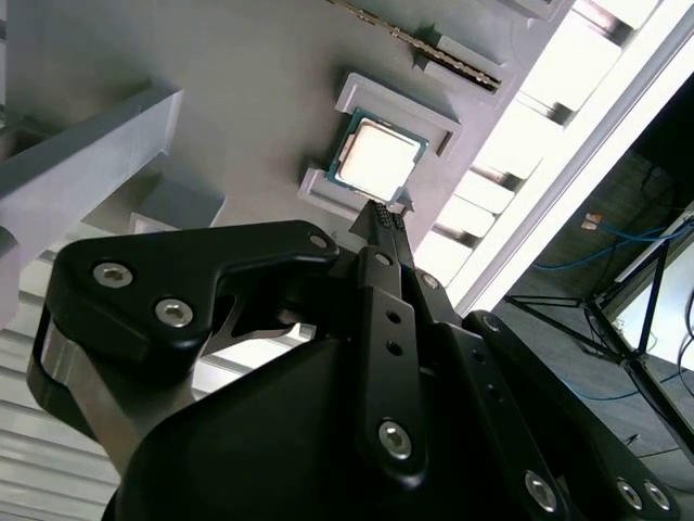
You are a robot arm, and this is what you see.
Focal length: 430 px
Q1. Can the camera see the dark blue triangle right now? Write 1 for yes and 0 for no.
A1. 0

